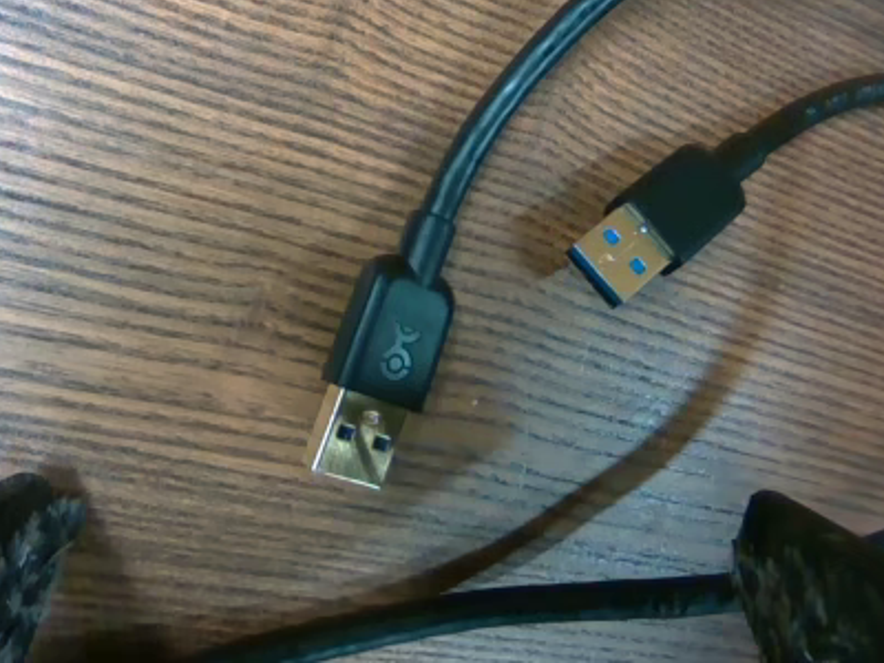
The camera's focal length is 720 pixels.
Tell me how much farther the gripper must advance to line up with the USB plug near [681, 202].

About 1.4 inches along the axis.

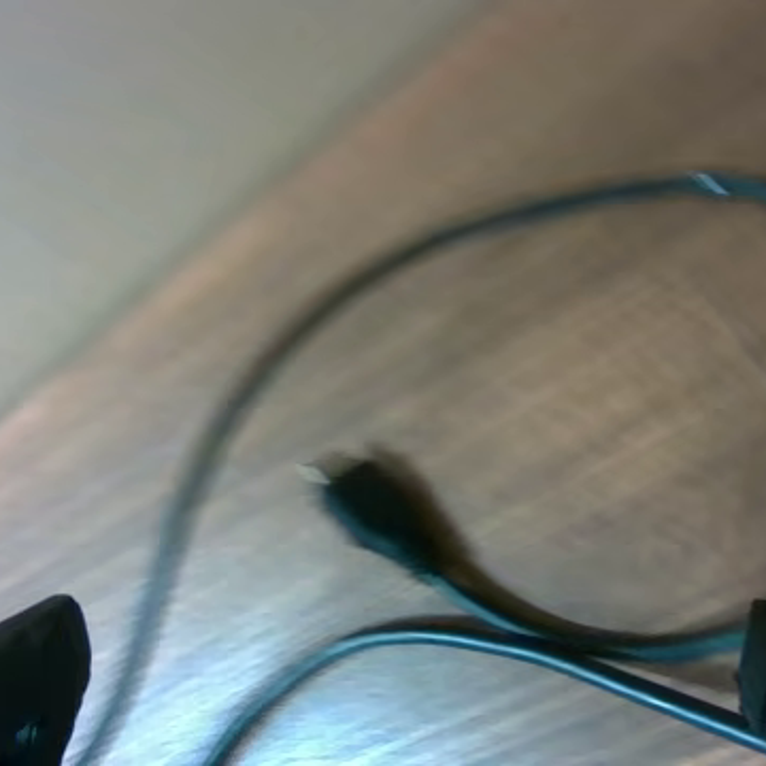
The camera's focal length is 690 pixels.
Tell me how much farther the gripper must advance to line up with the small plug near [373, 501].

About 4.3 inches along the axis.

